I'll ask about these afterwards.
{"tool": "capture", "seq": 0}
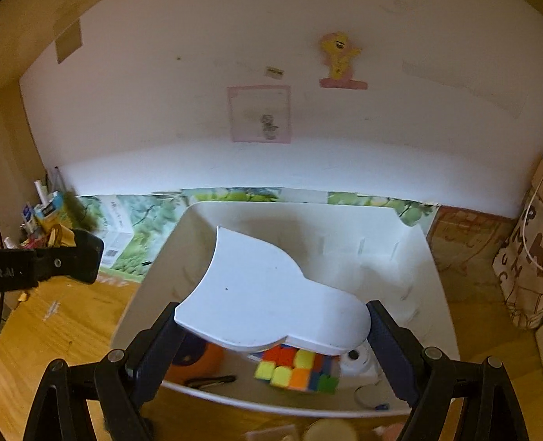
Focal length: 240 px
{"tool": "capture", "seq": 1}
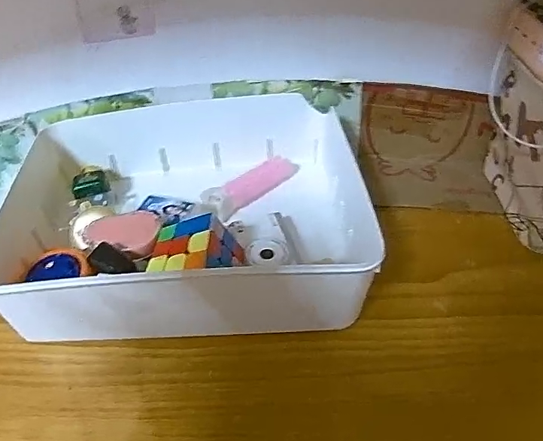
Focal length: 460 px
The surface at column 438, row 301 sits 38.7 centimetres from the camera.
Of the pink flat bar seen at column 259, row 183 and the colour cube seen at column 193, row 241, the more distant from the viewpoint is the pink flat bar.
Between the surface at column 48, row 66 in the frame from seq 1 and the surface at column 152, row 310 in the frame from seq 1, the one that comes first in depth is the surface at column 152, row 310 in the frame from seq 1.
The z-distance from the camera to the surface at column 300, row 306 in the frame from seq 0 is 9.5 centimetres.
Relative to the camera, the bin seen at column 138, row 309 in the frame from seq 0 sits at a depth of 21.4 centimetres.
